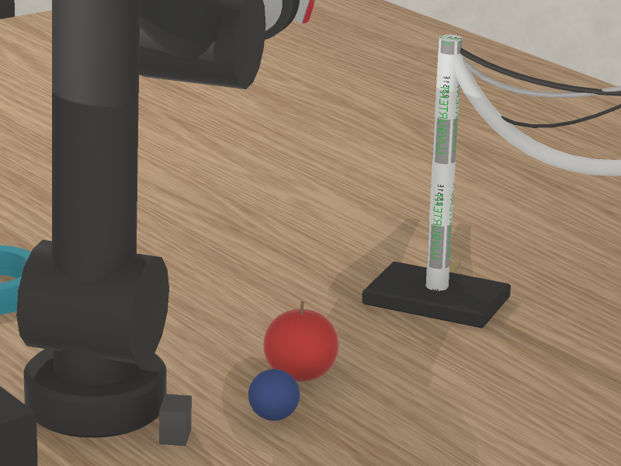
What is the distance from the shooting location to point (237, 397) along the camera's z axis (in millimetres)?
1609

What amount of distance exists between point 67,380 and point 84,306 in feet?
0.237

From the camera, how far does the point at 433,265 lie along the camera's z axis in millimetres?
1765

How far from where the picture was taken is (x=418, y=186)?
2.047 metres

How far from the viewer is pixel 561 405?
1.610m

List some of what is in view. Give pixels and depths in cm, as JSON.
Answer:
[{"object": "ball", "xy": [273, 394], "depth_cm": 155.1}]

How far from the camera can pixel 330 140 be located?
216.3cm

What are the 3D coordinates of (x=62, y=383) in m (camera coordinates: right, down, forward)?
(-0.189, 0.114, 1.546)

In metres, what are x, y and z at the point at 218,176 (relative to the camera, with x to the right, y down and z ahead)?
(-0.093, -0.057, 2.057)

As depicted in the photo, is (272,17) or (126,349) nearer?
(126,349)

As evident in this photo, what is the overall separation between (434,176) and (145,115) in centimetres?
57.1

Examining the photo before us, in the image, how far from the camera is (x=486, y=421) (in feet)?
5.191

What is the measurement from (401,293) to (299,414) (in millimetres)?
219

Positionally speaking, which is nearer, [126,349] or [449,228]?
[126,349]

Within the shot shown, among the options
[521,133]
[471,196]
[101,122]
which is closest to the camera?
[101,122]

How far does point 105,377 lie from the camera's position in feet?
5.069

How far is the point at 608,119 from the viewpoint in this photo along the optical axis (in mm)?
2249

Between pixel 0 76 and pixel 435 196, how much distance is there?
30.22 inches
